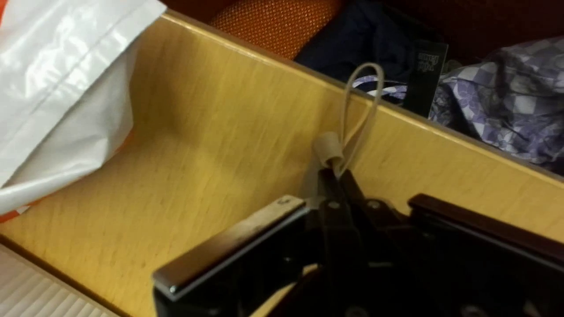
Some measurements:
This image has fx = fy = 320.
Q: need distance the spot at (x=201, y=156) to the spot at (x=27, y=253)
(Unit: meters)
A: It's about 0.146 meters.
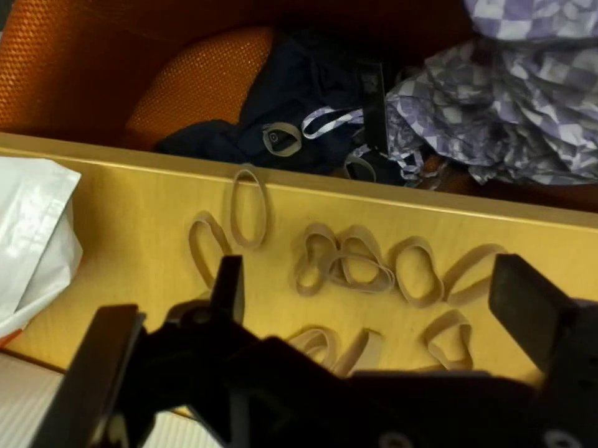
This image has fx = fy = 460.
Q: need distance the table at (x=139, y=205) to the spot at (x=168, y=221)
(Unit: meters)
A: It's about 0.021 meters.
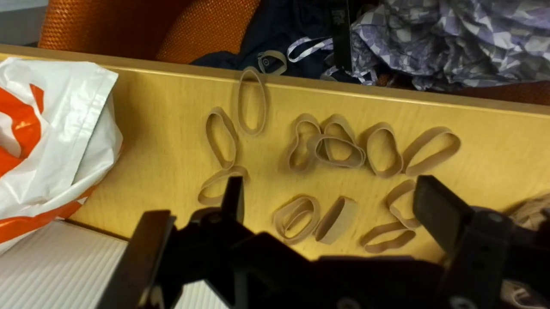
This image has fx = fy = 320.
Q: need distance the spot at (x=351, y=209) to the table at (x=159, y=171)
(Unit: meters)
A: It's about 0.187 meters.
